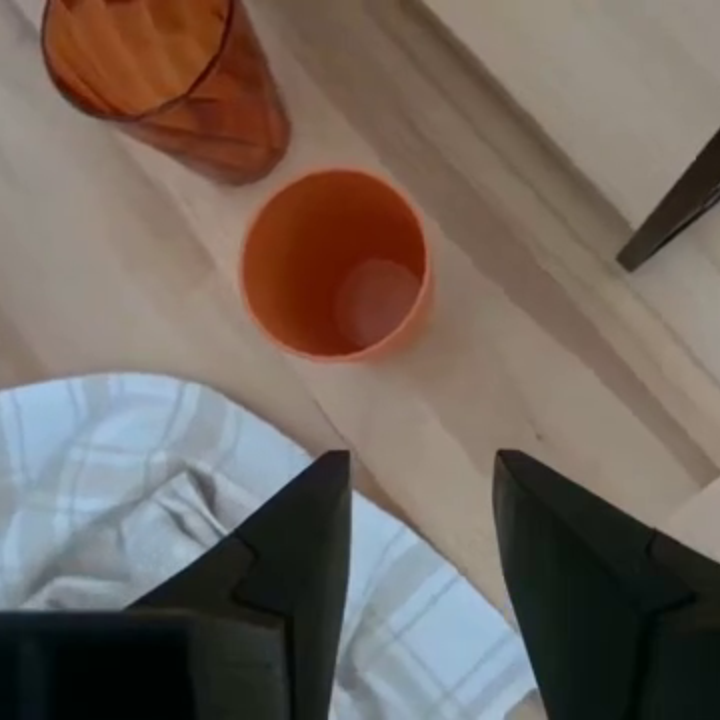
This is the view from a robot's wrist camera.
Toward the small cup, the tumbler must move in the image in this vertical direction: down.
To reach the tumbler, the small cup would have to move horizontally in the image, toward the left.
